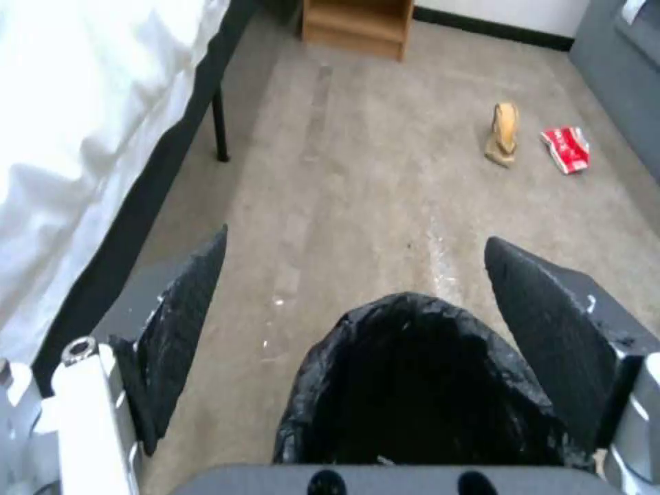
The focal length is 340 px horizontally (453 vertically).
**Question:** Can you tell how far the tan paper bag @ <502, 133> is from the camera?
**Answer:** Roughly 99.7 cm.

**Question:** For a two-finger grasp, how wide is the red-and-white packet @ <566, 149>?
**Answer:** roughly 12.4 cm

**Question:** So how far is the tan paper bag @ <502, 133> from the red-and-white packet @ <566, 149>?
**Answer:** approx 25.4 cm

